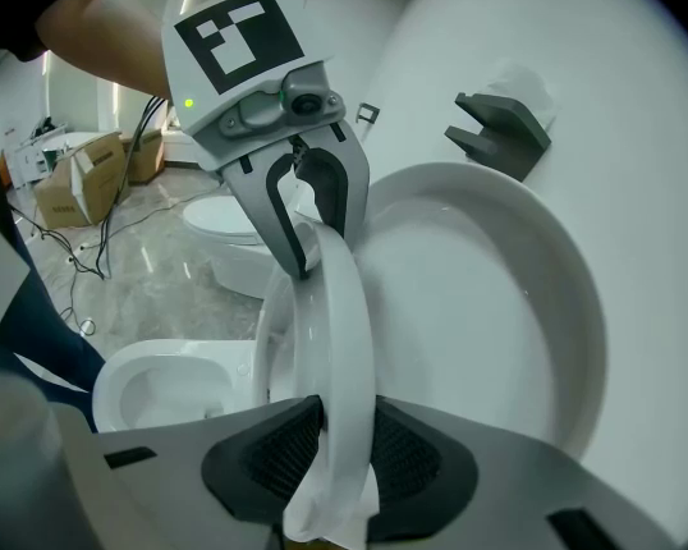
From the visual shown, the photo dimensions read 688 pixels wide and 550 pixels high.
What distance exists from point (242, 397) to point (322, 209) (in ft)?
1.528

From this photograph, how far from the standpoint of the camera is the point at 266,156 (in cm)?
11.7

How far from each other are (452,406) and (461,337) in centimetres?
5.2

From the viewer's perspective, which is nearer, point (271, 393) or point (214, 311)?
point (271, 393)

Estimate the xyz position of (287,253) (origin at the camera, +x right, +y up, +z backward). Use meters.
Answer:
(-0.043, 0.016, -0.144)

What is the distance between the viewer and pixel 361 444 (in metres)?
0.070

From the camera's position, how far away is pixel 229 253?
0.830 m

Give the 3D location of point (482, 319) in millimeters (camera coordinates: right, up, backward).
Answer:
(100, -29, -118)

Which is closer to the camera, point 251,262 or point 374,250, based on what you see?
point 374,250

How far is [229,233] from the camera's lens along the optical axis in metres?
0.753

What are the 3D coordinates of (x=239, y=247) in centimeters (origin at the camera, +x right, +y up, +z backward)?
(-46.1, 12.9, -79.9)

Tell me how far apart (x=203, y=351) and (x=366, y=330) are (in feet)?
1.722

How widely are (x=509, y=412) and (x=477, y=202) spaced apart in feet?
0.467

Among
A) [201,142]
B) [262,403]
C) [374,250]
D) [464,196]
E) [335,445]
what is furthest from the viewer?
[262,403]

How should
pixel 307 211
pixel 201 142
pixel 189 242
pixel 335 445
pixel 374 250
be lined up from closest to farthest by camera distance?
pixel 335 445
pixel 201 142
pixel 374 250
pixel 307 211
pixel 189 242

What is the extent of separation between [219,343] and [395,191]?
1.747 ft

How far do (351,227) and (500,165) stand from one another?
1.059 ft

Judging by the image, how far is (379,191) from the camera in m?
0.192

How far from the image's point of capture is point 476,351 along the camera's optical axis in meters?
0.113

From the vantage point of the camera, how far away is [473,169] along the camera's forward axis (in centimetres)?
10.6

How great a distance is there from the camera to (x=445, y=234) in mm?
155

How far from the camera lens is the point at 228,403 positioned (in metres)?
0.467

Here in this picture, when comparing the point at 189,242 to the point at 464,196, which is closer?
the point at 464,196
